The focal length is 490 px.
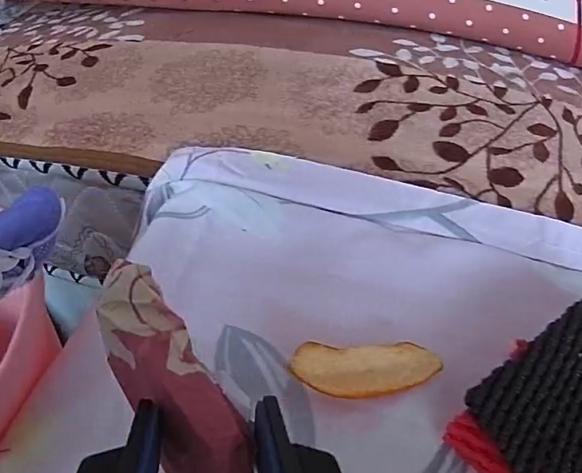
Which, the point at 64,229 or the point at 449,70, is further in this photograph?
the point at 64,229

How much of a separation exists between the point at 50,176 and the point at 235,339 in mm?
278

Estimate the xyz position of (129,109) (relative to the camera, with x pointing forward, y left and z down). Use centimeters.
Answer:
(38.7, 13.2, -10.9)

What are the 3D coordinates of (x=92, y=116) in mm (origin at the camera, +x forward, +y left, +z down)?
(389, 166, -107)

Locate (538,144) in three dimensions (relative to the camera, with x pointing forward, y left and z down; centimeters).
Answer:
(34.4, -19.3, -7.4)

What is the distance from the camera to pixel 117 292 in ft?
0.405

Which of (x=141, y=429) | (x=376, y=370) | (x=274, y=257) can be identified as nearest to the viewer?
(x=141, y=429)

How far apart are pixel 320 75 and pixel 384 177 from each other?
14.1 cm

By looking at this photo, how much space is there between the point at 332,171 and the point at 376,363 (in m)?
0.140

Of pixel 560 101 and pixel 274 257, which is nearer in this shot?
pixel 274 257

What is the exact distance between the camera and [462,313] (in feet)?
0.801

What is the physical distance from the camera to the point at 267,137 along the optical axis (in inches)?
13.78

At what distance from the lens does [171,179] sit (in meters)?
0.320

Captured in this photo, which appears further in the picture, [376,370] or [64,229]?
[64,229]

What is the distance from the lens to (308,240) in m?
0.278

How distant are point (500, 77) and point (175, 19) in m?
0.346

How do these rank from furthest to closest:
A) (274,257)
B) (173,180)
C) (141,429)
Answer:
(173,180)
(274,257)
(141,429)

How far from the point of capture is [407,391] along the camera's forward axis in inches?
8.44

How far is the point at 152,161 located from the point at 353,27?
0.268 m

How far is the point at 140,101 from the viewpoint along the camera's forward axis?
393 millimetres

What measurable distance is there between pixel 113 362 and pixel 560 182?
0.319 metres

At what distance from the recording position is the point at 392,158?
1.098ft

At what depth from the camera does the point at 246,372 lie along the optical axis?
0.220 m
